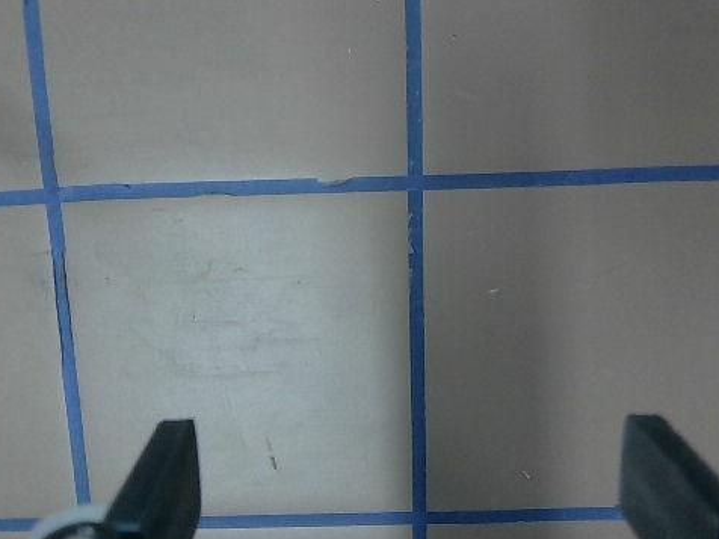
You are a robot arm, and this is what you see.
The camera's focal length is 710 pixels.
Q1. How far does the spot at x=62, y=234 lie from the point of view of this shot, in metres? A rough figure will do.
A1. 0.47m

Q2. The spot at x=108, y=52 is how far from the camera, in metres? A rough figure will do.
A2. 0.45m

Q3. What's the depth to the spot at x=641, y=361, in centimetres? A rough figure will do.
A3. 48cm

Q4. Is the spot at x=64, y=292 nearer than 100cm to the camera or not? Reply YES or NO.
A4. YES

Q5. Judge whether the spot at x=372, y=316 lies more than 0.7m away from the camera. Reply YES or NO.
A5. NO

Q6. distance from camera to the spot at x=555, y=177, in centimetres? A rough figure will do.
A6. 46cm

